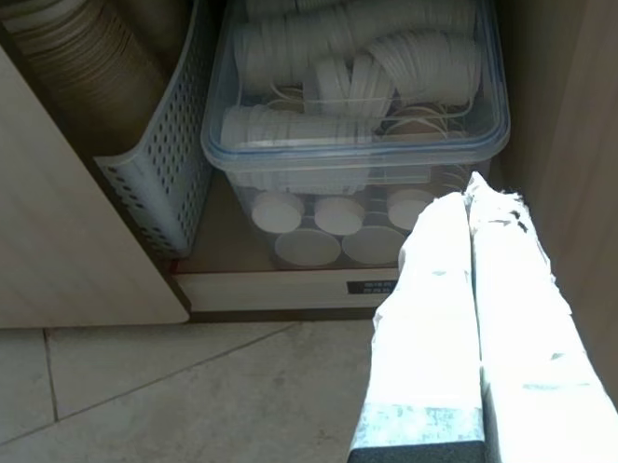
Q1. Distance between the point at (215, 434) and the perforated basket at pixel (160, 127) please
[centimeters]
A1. 36.9 cm

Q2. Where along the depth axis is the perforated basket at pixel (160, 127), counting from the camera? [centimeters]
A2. 69.5 cm

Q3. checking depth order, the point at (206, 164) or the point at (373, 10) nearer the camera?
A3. the point at (373, 10)

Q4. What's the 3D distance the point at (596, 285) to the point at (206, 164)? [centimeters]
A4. 55.8 cm

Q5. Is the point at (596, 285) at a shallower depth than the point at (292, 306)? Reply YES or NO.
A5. YES

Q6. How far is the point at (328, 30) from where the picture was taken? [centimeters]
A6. 70.7 cm

